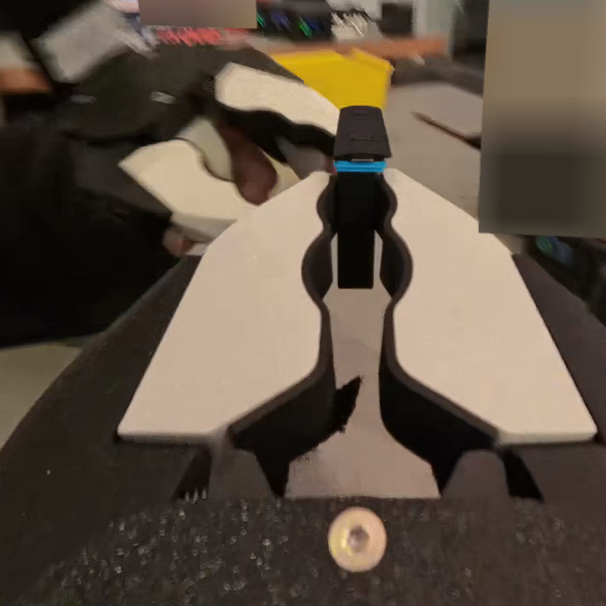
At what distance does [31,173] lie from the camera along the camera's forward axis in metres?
0.311

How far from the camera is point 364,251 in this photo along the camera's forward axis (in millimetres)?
128

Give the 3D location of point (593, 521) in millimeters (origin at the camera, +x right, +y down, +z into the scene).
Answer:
(34, 24, 57)

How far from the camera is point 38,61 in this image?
203 mm

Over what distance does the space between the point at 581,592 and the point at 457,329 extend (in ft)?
0.123

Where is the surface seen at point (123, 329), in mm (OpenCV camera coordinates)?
(-29, 3, 85)

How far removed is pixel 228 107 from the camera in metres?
0.208

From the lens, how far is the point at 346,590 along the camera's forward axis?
0.052 metres

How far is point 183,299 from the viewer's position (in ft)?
0.293

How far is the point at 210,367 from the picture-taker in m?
0.078

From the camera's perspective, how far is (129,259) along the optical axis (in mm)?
355

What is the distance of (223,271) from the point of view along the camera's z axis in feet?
0.308

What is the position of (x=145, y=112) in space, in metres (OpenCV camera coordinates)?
(-0.071, -0.089, 0.211)
